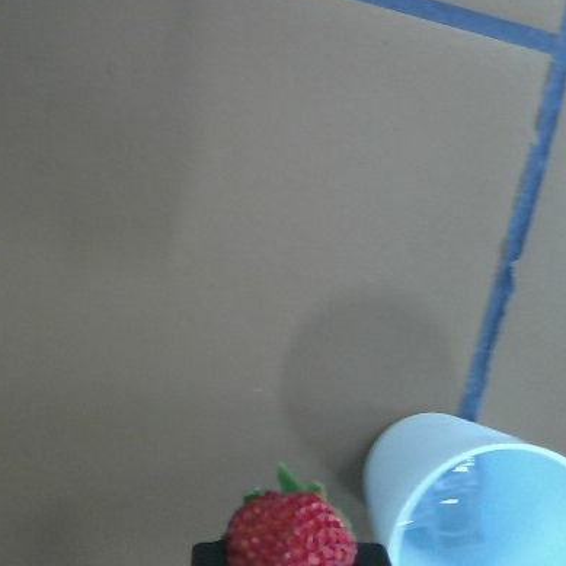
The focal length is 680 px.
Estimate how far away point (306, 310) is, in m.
0.307
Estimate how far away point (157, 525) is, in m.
0.301
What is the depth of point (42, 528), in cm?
29.8
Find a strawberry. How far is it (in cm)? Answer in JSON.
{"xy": [281, 528], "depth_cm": 15.0}
